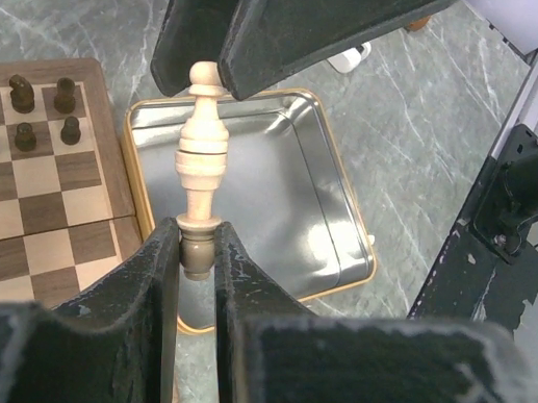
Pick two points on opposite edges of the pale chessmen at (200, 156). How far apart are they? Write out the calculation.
Actual span ≈ 6.6 cm
Edge pixels: (191, 278), (208, 62)
Span in pixels = √((208 - 191)² + (278 - 62)²) = 217 px
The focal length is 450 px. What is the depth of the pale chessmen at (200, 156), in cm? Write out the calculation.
Depth = focal length × actual span / span in pixels = 450 × 6.6 / 217 = 13.7 cm
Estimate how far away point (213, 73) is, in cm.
13.2
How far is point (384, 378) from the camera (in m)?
0.03
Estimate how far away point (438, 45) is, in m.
0.60
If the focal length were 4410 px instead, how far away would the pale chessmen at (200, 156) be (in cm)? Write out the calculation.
Depth = focal length × actual span / span in pixels = 4410 × 6.6 / 217 = 134.1 cm
